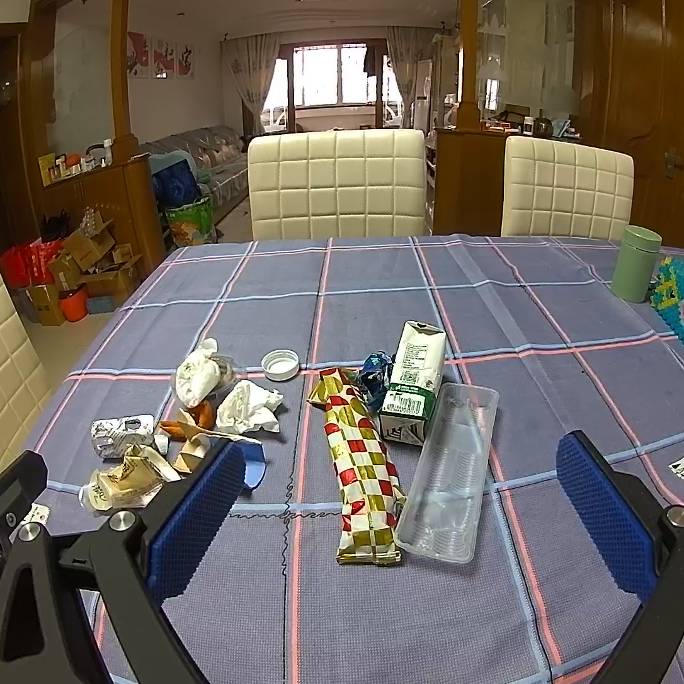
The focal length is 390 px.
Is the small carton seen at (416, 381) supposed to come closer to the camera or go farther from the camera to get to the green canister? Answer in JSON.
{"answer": "farther"}
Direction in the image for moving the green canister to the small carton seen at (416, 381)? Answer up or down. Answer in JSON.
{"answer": "down"}
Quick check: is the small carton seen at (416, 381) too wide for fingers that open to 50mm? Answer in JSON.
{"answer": false}
